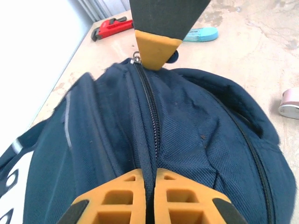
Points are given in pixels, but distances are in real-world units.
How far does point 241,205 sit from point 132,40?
0.493m

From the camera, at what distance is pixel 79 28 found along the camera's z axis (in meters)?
0.751

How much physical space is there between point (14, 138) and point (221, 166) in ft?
1.913

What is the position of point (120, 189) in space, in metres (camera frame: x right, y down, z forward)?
(-0.011, 0.031, 0.072)

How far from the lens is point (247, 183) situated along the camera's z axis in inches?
3.95

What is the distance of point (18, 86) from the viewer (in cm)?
52.7

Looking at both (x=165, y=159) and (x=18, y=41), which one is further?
(x=18, y=41)

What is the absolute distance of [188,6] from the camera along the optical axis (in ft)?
0.395

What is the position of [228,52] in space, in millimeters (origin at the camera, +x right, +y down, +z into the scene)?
(151, -109, 336)

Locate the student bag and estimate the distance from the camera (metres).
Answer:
[201,126], 0.119 metres

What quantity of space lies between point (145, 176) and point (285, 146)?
215 mm

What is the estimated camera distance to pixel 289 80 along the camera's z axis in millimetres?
258

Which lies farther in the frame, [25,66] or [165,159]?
[25,66]

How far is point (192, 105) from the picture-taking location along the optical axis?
13.1 centimetres

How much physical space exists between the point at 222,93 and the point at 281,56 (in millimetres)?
196

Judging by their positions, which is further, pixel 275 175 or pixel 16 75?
pixel 16 75

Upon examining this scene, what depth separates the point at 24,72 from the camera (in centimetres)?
54.5

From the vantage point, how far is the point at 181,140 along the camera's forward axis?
0.105 m
